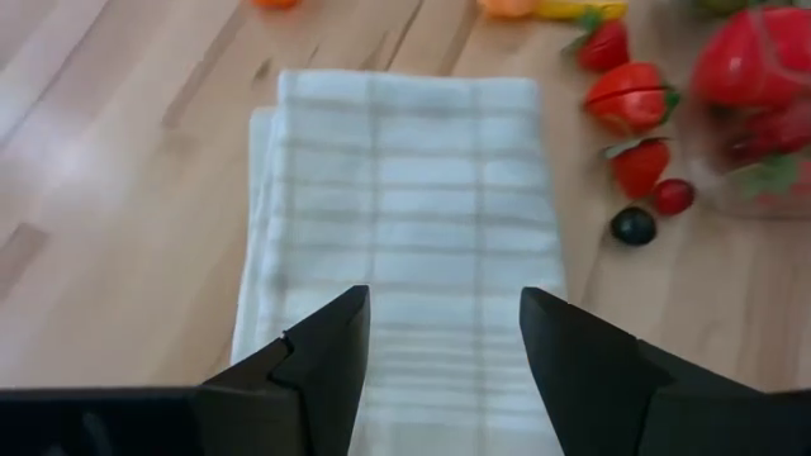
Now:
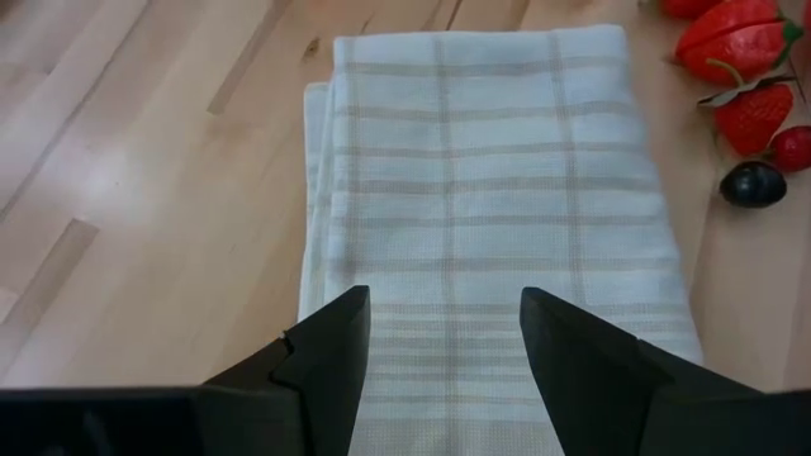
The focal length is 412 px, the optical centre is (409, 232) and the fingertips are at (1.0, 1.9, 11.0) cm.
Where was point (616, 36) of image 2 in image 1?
[530, 89]
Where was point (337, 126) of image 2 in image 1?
[278, 155]
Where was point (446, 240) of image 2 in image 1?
[369, 264]
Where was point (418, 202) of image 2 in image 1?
[346, 229]
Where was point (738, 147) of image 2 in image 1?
[627, 190]
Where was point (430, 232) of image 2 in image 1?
[355, 257]
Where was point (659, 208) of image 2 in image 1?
[553, 245]
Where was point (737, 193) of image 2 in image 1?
[621, 233]
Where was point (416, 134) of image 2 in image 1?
[348, 168]
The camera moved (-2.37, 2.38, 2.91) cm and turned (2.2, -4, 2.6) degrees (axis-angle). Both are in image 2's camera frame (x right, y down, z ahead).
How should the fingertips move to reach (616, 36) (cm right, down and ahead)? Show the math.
In image 1: (530, 89)
Lens distortion: small
With the camera's turn undone = (530, 89) rotated by (-2.2, 4, -2.6) degrees = (554, 97)
Disparity in x = 554 - 616 = -62 px
Pixels from centre = 554 - 409 = 145 px
Depth = (focal length · move right - pixels from centre · move ahead) / disparity = (412 · (-2.37) - 145 · 2.91) / (-62) = (-976.44 - 421.95) / (-62) = -1398.39 / (-62) = 22.6 cm
Right of the camera ≈ 11.5 cm
Down from the camera ≈ -10.9 cm
Offset = (right, down, depth) - fingertips = (11.5, -10.9, 22.6) - (1.0, 1.9, 11.0) = (10.5, -12.8, 11.6) cm
Between the fingers? no
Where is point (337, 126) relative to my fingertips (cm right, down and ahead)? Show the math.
In image 1: (278, 155)
Lens distortion: small
With the camera's turn undone = (278, 155) rotated by (-2.2, 4, -2.6) degrees = (307, 178)
Disparity in y = 178 - 126 = 52 px
Pixels from centre = 178 - 232 = -54 px
Depth = (focal length · move down - pixels from centre · move ahead) / disparity = (412 · 2.38 - (-54) · 2.91) / 52 = (980.56 - (-157.14)) / 52 = 1137.7 / 52 = 21.9 cm
Right of the camera = (x - centre x) · depth / focal length = (337 - 409) · 21.9 / 412 = -3.8 cm
Down from the camera = (y - centre y) · depth / focal length = (126 - 232) · 21.9 / 412 = -5.6 cm
Offset = (right, down, depth) - fingertips = (-3.8, -5.6, 21.9) - (1.0, 1.9, 11.0) = (-4.8, -7.5, 10.9) cm
Between the fingers? no
